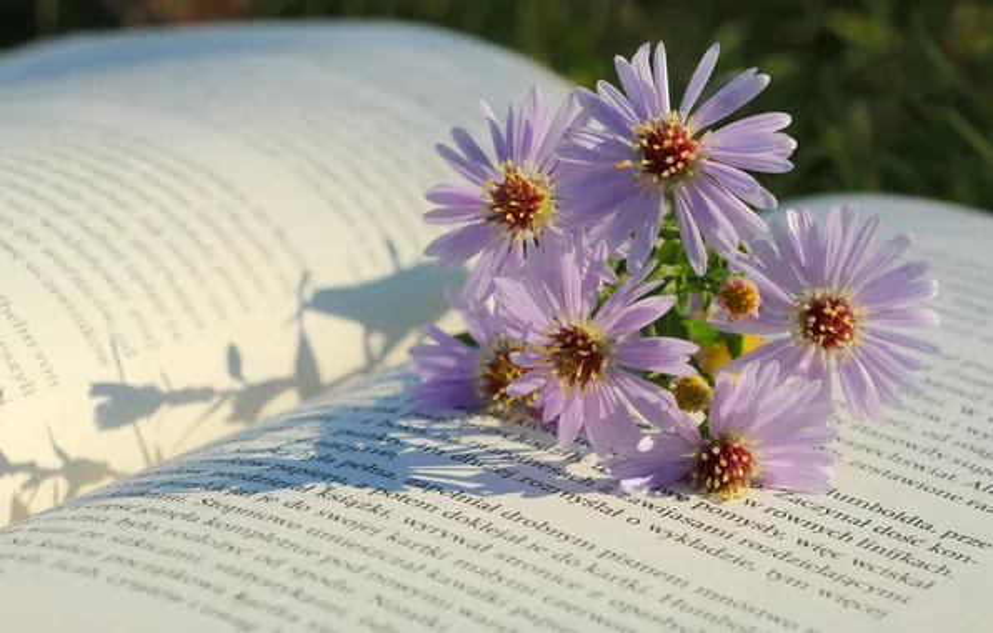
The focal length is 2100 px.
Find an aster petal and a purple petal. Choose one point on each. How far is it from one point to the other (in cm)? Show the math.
Aster petal: at (750, 144), depth ≈ 30.5 cm
Purple petal: at (657, 355), depth ≈ 31.1 cm
Difference in the image plane ≈ 3.4 cm
Depth difference = 31.1 - 30.5 = 0.6 cm
Total distance = √(difference in the image plane² + depth difference²) = √(3.4² + 0.6²) = 3.5 cm
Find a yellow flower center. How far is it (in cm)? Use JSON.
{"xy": [520, 200], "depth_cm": 32.0}
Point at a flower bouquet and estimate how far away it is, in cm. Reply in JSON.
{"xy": [665, 289], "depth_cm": 32.2}
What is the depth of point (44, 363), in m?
0.353
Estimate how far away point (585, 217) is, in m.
0.310
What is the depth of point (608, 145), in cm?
30.9
